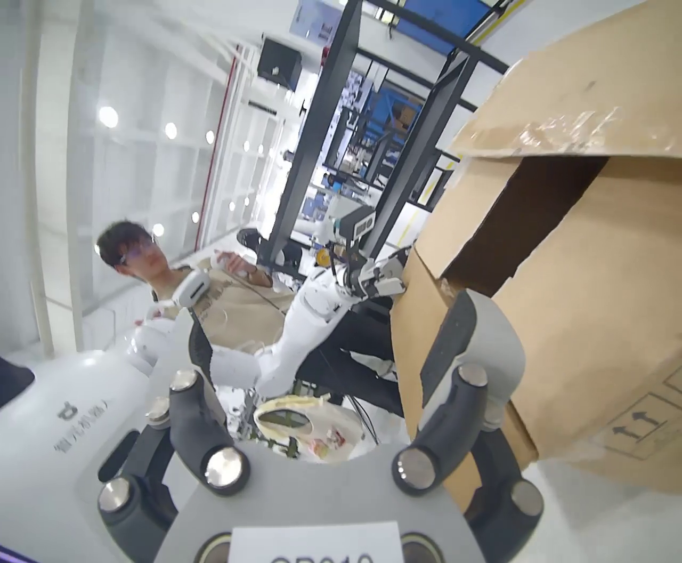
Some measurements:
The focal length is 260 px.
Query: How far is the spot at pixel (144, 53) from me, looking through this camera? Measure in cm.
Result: 307.4 cm.
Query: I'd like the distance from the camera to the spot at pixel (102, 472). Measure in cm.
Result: 26.8 cm.
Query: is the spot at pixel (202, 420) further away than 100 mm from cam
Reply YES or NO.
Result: NO.
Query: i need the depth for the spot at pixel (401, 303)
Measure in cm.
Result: 36.4 cm.
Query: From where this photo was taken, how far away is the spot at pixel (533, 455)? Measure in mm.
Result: 114 mm.
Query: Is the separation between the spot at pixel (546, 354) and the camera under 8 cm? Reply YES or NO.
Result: NO.
